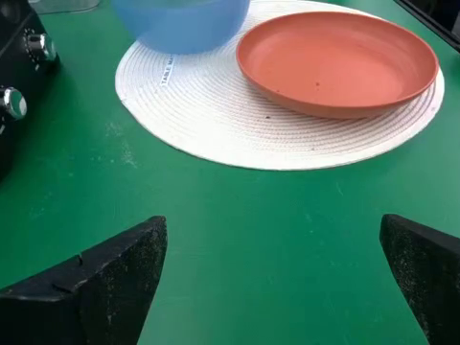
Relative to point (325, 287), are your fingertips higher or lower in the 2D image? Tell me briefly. The fingertips are higher in the 2D image.
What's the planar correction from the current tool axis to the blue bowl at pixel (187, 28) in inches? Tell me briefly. Slide 3.0 inches left and 3.6 inches up.
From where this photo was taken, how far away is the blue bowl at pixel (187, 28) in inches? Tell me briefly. Looks like 13.5 inches.
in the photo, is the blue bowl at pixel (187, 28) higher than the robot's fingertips Yes.
